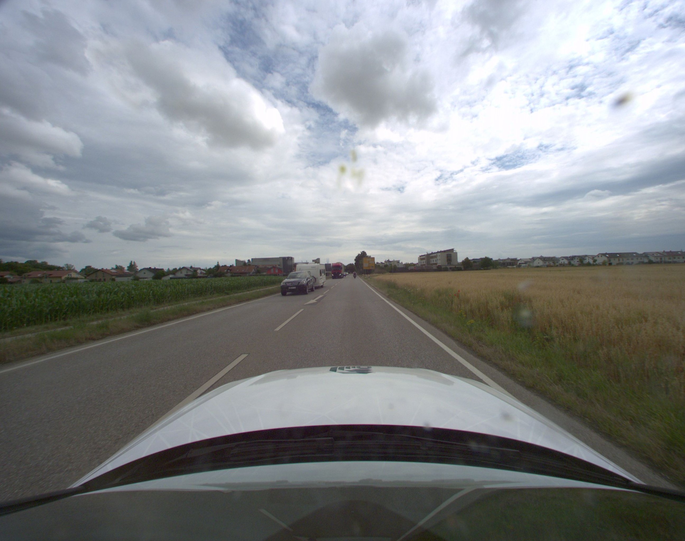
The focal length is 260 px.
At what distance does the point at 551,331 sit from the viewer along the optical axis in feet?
14.9

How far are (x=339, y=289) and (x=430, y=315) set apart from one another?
15.2m

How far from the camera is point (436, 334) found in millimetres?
6179

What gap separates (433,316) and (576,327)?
3.63m

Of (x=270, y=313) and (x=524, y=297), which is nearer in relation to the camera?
(x=524, y=297)

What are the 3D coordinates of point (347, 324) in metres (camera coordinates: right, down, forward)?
(0.02, 1.56, 7.29)

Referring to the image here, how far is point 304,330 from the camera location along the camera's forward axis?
676cm

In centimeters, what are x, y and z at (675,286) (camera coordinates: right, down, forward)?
(930, 49, 727)

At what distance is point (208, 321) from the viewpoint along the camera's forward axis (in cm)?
846

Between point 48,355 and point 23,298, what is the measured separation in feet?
31.1

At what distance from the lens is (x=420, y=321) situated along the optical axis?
7.65 metres

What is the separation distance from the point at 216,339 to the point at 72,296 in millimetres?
12578

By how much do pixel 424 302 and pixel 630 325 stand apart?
6772 millimetres

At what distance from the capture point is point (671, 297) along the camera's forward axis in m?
5.78

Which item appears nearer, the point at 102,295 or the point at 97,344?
the point at 97,344

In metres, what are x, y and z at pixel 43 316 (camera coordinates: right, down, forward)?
(-13.01, 2.00, 10.98)

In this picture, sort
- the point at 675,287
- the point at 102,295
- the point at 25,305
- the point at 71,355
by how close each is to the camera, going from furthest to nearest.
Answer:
the point at 102,295, the point at 25,305, the point at 675,287, the point at 71,355

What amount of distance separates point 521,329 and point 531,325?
0.22m

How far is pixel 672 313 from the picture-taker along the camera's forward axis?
13.1 ft

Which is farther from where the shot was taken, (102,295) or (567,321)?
(102,295)

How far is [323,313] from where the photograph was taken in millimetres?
9321

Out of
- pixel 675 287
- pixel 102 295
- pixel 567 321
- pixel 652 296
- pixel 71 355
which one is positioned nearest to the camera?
pixel 567 321

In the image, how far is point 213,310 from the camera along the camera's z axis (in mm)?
11518
